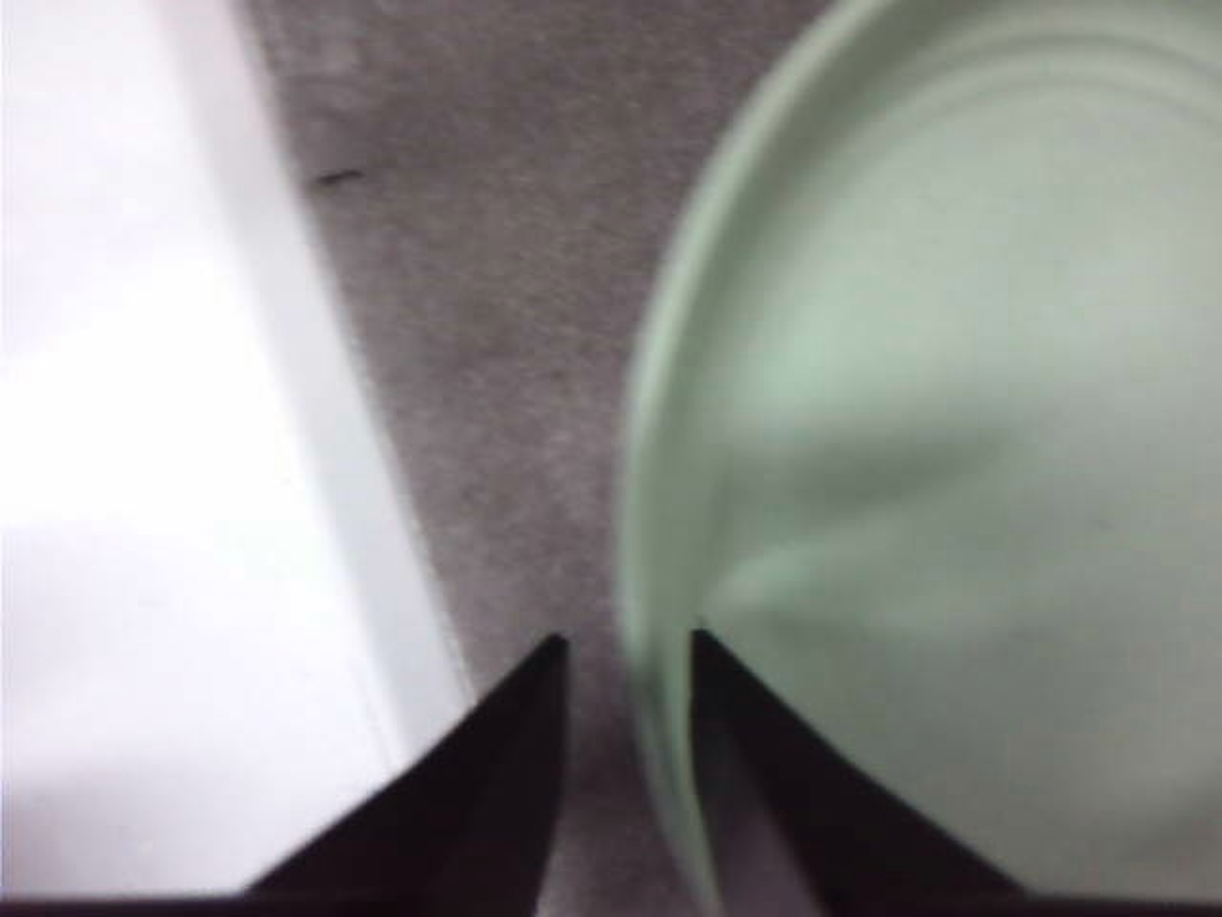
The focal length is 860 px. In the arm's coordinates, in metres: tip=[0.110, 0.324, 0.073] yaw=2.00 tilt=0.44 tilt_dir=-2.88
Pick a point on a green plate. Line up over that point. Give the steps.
Green plate: at (923, 472)
Spot straight below the gripper: (622, 640)
Offset right in the picture ~ 0.053 m
Offset up in the picture ~ 0.029 m
Picture right, in the arm's axes = (cos(yaw), sin(yaw)) = (cos(2.00), sin(2.00)) = (-0.416, 0.909)
Picture up, in the arm's axes = (-sin(yaw), cos(yaw)) = (-0.909, -0.416)
Move = offset right * picture right + offset up * picture up = 0.053 * (-0.416, 0.909) + 0.029 * (-0.909, -0.416) = (-0.048, 0.036) m
Target = tip + move = (0.110, 0.324) + (-0.048, 0.036) = (0.062, 0.360) m
Length of the move = sqrt((-0.048)**2 + 0.036**2) = 0.060 m
Already lined up (within 0.02 m)? 0.060 >= 0.02, so no
